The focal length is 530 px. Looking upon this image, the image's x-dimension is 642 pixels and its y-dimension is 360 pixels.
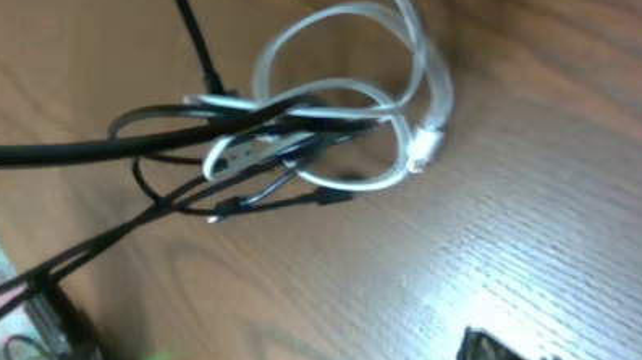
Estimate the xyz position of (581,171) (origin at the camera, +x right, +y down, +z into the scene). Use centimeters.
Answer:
(10.7, -0.3, 22.8)

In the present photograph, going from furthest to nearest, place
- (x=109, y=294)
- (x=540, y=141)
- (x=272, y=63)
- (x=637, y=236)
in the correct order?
(x=109, y=294)
(x=272, y=63)
(x=540, y=141)
(x=637, y=236)

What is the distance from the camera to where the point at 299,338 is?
341 mm

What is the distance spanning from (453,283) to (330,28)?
156mm

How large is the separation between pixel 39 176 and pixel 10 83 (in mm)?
136

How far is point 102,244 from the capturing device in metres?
0.509

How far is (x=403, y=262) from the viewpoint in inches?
11.24

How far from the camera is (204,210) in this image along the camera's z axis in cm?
39.2

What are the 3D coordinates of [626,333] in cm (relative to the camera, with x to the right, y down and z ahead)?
(12.3, 6.3, 22.2)

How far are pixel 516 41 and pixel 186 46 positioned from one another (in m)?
0.244

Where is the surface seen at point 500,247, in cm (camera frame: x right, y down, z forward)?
(8.3, 3.2, 25.2)

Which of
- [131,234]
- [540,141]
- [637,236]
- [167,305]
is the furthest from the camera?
[131,234]

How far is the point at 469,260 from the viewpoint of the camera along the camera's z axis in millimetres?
262

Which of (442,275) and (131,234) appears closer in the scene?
(442,275)

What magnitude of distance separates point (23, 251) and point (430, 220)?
59.3 centimetres

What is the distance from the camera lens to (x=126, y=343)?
49.4cm

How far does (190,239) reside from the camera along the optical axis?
1.346 ft

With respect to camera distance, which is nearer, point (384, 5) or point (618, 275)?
point (618, 275)

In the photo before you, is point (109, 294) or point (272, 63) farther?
point (109, 294)

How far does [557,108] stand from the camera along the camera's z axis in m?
0.233

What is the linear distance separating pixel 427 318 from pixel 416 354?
0.022m

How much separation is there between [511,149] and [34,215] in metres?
0.580

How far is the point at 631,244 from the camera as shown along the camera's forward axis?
0.218 meters
